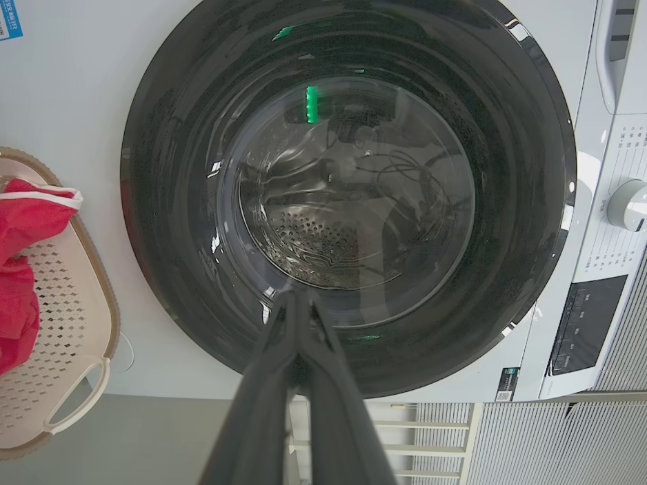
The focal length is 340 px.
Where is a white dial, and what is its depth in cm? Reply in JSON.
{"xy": [636, 198], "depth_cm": 31.9}
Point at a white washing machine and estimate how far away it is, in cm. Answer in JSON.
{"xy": [364, 150], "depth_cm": 35.2}
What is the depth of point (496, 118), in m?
0.287
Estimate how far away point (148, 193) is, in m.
0.342
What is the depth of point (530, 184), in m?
0.296
